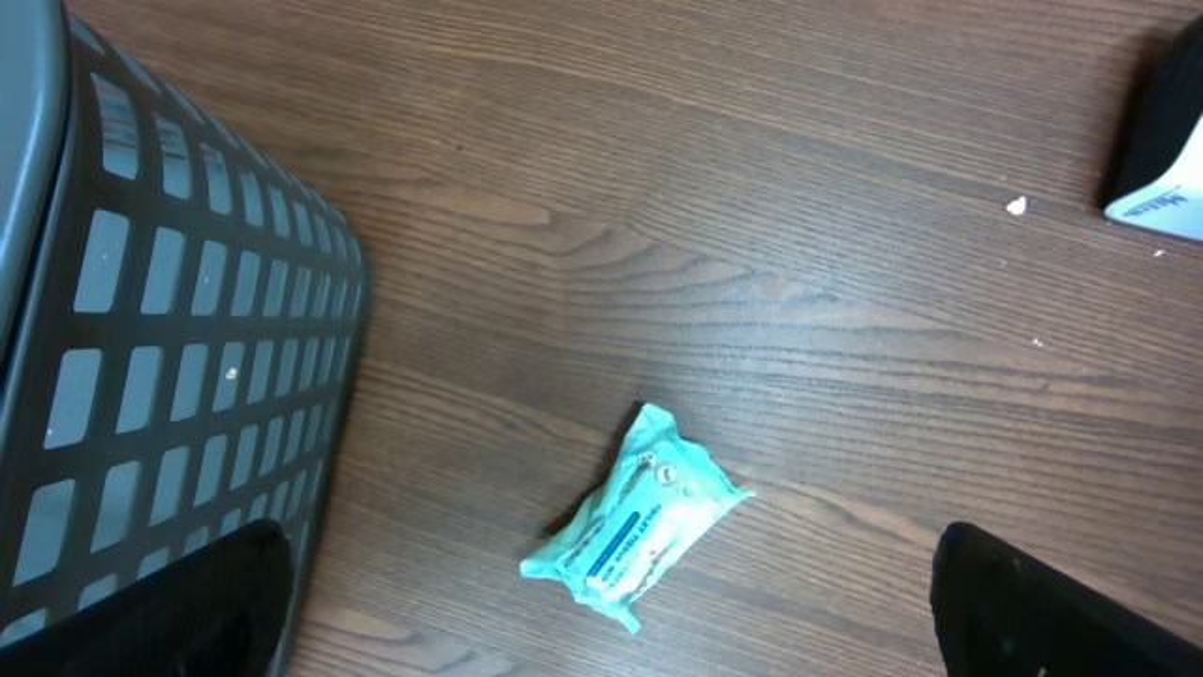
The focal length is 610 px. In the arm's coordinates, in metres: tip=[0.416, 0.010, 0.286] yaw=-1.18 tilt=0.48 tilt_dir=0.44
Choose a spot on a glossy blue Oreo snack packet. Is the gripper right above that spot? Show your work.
Glossy blue Oreo snack packet: pixel (666, 495)
Where the gripper would land: (612, 403)
Gap right in the picture ≈ 0.032 m
Gap up in the picture ≈ -0.050 m
Picture right, in the arm's axes = (cos(yaw), sin(yaw)) = (cos(-1.18), sin(-1.18)) = (0.381, -0.925)
Picture up, in the arm's axes = (-sin(yaw), cos(yaw)) = (0.925, 0.381)
Move = gap right × picture right + gap up × picture up = 0.032 × (0.381, -0.925) + (-0.050) × (0.925, 0.381) = (-0.034, -0.049) m
Target = tip + move = (0.416, 0.010) + (-0.034, -0.049) = (0.382, -0.039) m
Distance to move = √((-0.034)² + (-0.049)²) = 0.060 m
Lined up (within 0.02 m)? 0.060 ≥ 0.02, so no
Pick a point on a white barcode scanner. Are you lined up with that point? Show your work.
White barcode scanner: pixel (1158, 181)
Where the gripper would land: (612, 403)
Gap right in the picture ≈ 0.291 m
Gap up in the picture ≈ 0.128 m
Picture right, in the arm's axes = (cos(yaw), sin(yaw)) = (cos(-1.18), sin(-1.18)) = (0.381, -0.925)
Picture up, in the arm's axes = (-sin(yaw), cos(yaw)) = (0.925, 0.381)
Move = gap right × picture right + gap up × picture up = 0.291 × (0.381, -0.925) + 0.128 × (0.925, 0.381) = (0.229, -0.220) m
Target = tip + move = (0.416, 0.010) + (0.229, -0.220) = (0.645, -0.210) m
Distance to move = √(0.229² + (-0.220)²) = 0.318 m
Lined up (within 0.02 m)? 0.318 ≥ 0.02, so no
